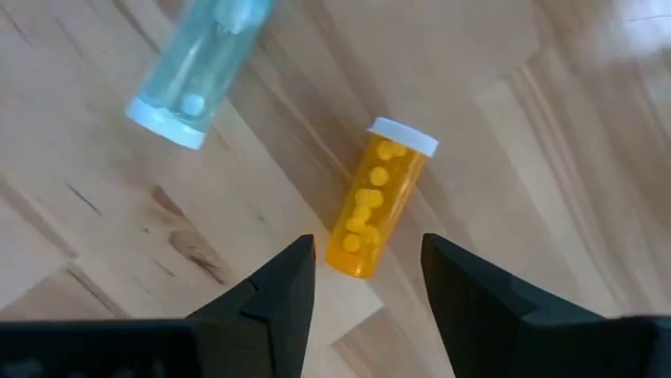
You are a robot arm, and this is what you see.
**Question:** How far would my fingertips travel in a straight line to get to the blue bottle @ (206, 63) in cm? Format: JSON
**Answer:** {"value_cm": 8.7}

**Question:** Going 1 centimeter along the direction the fingers point: short of the orange bottle @ (374, 197) still? Format: JSON
**Answer:** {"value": true}

